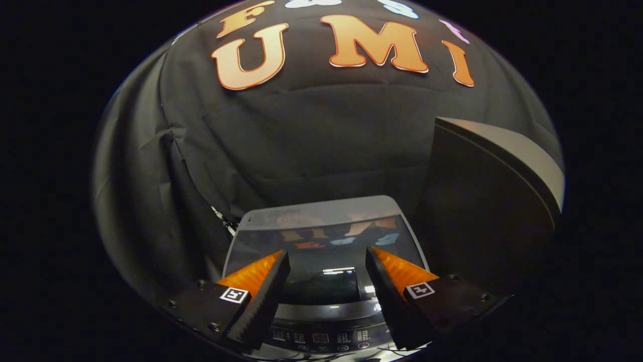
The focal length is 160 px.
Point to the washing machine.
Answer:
(326, 322)

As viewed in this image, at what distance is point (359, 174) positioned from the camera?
0.65m

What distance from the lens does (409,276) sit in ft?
0.27

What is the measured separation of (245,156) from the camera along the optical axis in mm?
598

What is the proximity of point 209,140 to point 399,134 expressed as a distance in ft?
2.54

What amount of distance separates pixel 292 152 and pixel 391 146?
38.2 cm

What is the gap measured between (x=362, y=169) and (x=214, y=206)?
723mm

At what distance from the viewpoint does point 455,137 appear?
172 millimetres

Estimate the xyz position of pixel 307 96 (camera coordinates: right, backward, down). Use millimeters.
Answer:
(-61, -463, -330)

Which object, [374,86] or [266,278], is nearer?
[266,278]

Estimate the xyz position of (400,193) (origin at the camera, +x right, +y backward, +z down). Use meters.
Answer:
(0.354, -0.712, 0.054)

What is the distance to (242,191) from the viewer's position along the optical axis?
70.9 centimetres

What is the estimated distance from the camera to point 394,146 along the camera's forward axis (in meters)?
0.57

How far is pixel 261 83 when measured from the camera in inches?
16.52

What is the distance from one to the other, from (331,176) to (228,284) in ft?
1.98

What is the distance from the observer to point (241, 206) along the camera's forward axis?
2.493 feet

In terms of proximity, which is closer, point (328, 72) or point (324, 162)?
point (328, 72)

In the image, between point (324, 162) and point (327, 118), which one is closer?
point (327, 118)
